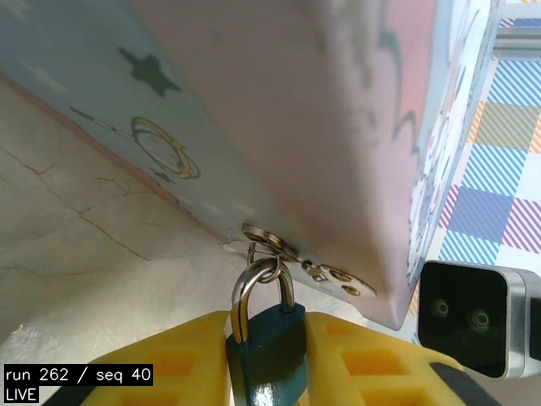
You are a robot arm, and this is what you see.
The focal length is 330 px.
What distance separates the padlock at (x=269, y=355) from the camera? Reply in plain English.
The padlock at (x=269, y=355) is at a depth of 0.083 meters.
